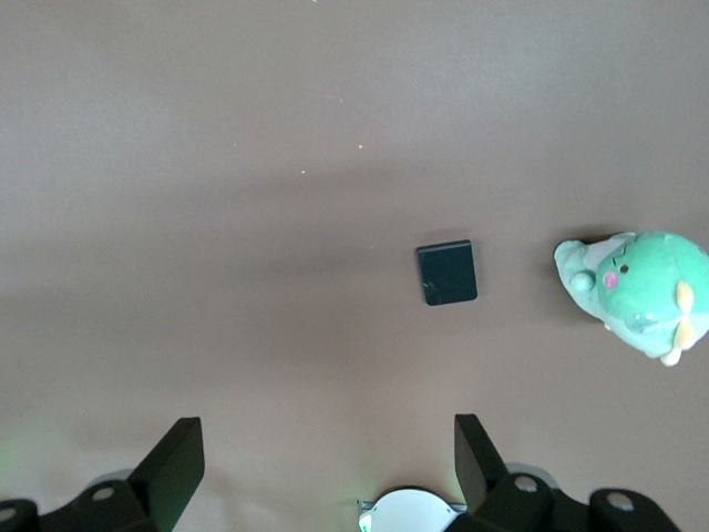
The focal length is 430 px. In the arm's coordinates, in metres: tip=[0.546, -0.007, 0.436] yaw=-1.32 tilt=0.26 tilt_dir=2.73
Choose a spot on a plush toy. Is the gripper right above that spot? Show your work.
Plush toy: pixel (636, 294)
Going straight down, the gripper lands at: (397, 210)
Gap right in the picture ≈ 0.238 m
Gap up in the picture ≈ -0.046 m
Picture right, in the arm's axes = (cos(yaw), sin(yaw)) = (cos(-1.32), sin(-1.32)) = (0.248, -0.969)
Picture up, in the arm's axes = (-sin(yaw), cos(yaw)) = (0.969, 0.248)
Move = gap right * picture right + gap up * picture up = 0.238 * (0.248, -0.969) + (-0.046) * (0.969, 0.248) = (0.014, -0.242) m
Goal = tip + move = (0.546, -0.007) + (0.014, -0.242) = (0.560, -0.249) m
Length of the move = sqrt(0.014^2 + (-0.242)^2) = 0.242 m
Lined up (within 0.02 m)? 0.242 >= 0.02, so no
